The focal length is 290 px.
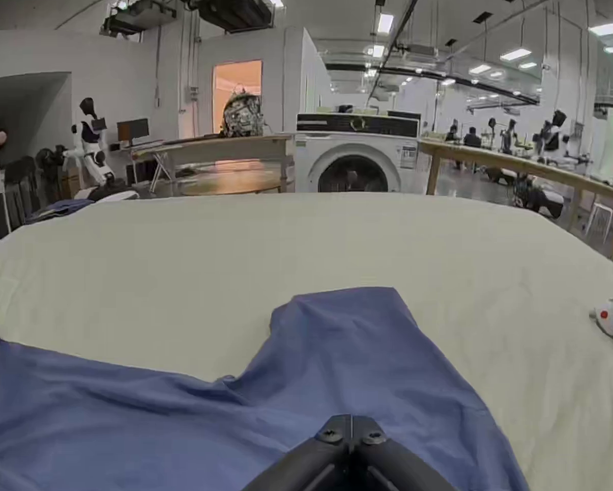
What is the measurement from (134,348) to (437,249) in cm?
48.4

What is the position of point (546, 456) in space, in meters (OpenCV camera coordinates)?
(0.181, 0.158, 0.125)

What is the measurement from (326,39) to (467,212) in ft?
27.783

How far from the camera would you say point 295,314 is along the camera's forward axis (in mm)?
292

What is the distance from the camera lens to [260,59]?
17.730ft

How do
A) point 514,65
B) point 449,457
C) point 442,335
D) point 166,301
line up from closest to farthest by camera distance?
1. point 449,457
2. point 442,335
3. point 166,301
4. point 514,65

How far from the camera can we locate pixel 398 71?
22.550 feet

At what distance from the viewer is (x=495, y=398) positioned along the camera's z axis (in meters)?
0.190

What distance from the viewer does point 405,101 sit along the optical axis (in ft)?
23.082

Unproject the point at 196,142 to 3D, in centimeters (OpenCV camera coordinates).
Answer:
(-60.8, -56.7, 147.5)

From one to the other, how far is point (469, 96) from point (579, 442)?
28.519ft

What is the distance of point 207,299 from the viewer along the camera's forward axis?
357 millimetres

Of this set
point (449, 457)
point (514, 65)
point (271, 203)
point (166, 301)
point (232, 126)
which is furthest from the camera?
point (514, 65)

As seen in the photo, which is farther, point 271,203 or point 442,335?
point 271,203

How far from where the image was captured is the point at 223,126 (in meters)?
1.636

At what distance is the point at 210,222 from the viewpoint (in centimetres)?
64.7

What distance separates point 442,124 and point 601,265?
7942mm

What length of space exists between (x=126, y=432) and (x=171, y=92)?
6506 millimetres

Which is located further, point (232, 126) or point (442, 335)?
point (232, 126)

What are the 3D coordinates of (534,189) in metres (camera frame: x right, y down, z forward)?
(2.987, -0.882, 3.037)

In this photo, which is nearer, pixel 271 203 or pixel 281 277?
pixel 281 277

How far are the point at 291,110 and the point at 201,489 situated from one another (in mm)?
6408

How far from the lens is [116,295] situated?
37.2cm
